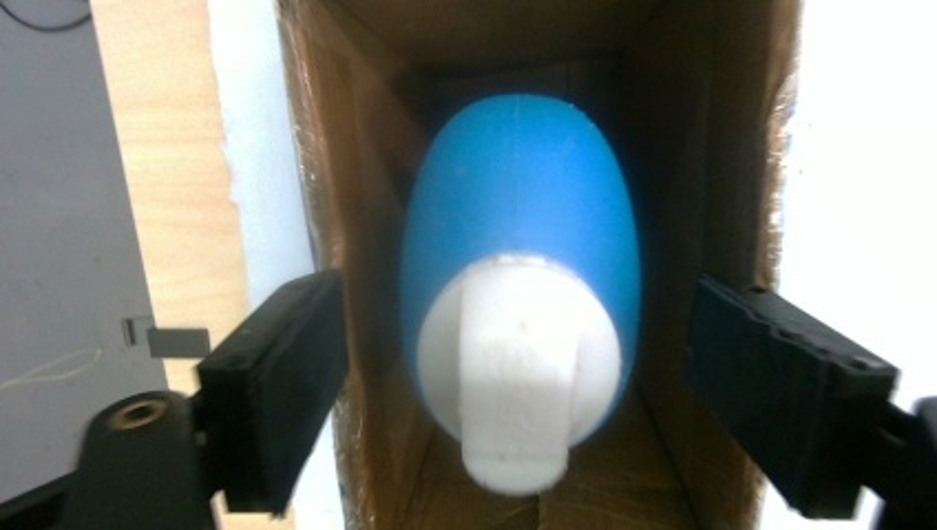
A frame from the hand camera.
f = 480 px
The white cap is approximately three centimetres in width.
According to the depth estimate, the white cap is seven centimetres from the camera.
